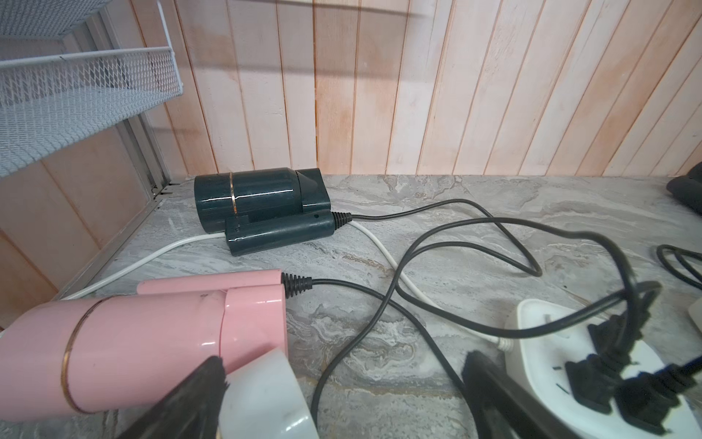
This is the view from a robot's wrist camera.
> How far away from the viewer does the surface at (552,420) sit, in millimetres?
61 mm.
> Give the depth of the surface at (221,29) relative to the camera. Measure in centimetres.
33.5 cm.
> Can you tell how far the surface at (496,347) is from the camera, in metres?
0.208 m.
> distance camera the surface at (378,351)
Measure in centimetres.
20.3 cm.
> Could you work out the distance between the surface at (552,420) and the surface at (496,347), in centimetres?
17.2 cm.
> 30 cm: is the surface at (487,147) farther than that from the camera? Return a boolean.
True
